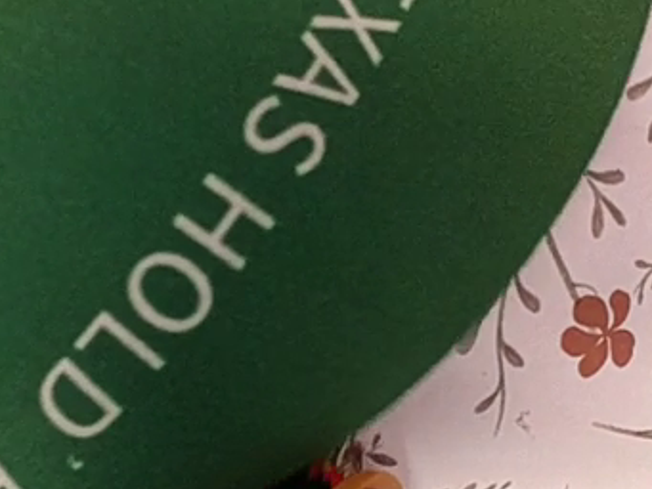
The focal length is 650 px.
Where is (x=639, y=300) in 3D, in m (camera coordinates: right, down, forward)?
(0.063, 0.010, 0.120)

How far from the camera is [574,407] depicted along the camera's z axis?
123 mm

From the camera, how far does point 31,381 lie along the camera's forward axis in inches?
3.85

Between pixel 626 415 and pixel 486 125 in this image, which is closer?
pixel 486 125

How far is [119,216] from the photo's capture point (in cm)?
9.5

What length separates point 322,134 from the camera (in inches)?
3.87

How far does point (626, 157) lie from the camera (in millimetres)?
112

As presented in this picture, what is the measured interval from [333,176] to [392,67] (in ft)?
0.063

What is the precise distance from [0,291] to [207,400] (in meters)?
0.038

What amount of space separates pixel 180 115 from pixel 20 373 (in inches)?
1.94

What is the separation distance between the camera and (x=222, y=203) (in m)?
0.098

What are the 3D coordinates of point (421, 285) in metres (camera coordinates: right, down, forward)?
(0.016, 0.007, 0.107)

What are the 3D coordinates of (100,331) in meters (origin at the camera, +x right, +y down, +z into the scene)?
(-0.036, 0.013, 0.098)

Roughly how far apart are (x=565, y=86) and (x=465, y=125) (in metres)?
0.020

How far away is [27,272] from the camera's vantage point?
0.308ft

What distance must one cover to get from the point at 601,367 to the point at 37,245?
10.6cm

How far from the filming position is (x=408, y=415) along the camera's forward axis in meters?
0.115

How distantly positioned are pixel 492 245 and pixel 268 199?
3.9cm

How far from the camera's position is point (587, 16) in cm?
10.2

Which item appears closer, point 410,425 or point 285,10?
point 285,10

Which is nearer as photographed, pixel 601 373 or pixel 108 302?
pixel 108 302
